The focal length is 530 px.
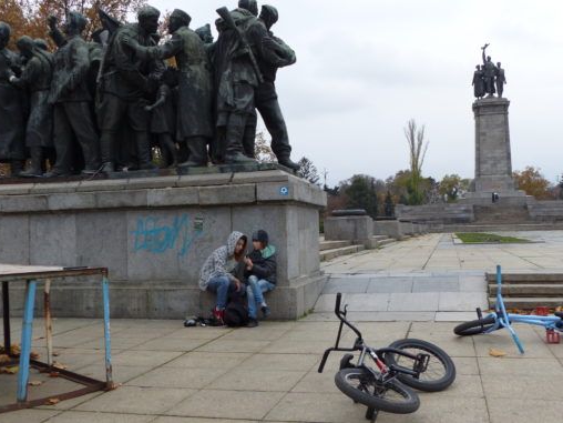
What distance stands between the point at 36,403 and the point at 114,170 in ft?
17.3

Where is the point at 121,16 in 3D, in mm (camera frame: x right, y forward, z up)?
(-7247, 24647, 8850)

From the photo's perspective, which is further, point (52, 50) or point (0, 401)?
point (52, 50)

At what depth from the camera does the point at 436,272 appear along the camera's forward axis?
9.48 m

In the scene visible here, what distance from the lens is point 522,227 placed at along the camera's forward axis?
3966 centimetres

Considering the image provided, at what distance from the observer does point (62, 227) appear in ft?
28.8

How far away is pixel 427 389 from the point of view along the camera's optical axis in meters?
4.02

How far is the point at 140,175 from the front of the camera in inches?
339

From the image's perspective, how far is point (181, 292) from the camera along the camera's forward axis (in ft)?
25.9

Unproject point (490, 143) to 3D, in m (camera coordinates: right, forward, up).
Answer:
(19.69, 49.38, 6.37)

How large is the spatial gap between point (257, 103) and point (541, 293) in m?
5.27

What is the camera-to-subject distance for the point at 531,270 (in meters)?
8.72

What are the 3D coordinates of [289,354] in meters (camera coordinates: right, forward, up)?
(0.09, 5.55, -1.48)

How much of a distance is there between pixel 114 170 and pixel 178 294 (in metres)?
2.50

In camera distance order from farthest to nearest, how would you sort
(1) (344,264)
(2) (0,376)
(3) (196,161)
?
(1) (344,264) → (3) (196,161) → (2) (0,376)

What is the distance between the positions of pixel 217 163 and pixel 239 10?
93.9 inches

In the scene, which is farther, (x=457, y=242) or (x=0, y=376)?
(x=457, y=242)

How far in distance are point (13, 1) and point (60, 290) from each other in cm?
1942

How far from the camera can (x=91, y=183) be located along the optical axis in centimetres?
868

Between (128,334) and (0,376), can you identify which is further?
(128,334)

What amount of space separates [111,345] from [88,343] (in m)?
0.39

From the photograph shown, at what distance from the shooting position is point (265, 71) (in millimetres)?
8470

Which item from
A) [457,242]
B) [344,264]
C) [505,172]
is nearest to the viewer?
[344,264]
